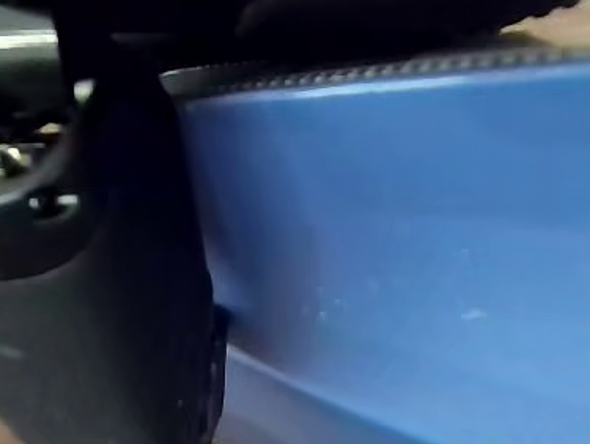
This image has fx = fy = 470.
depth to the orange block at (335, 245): not in this picture
